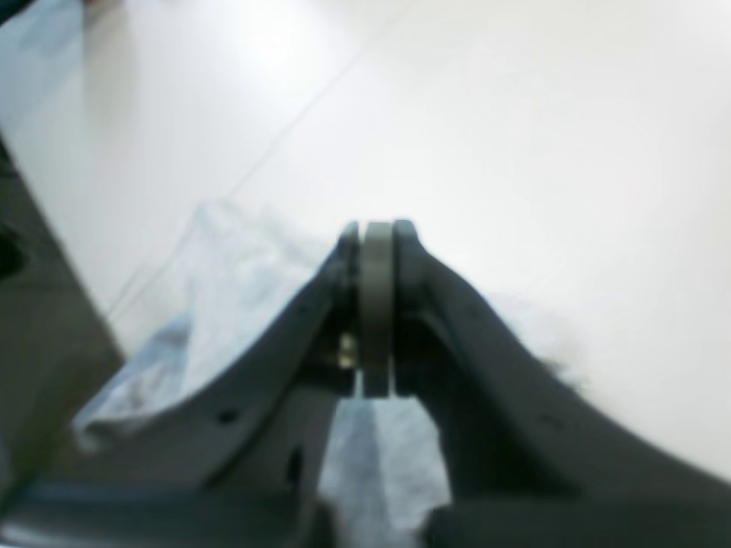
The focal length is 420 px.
how far away is the T-shirt seen at (239, 288) from the camera in this shot

277mm.

What distance separates the spot at (349, 33) from the T-shirt seen at (239, 288)?

219mm.

What distance separates the spot at (425, 436) from the camera?

204mm.

In this picture, how far from the camera is the spot at (349, 33)?

331mm.

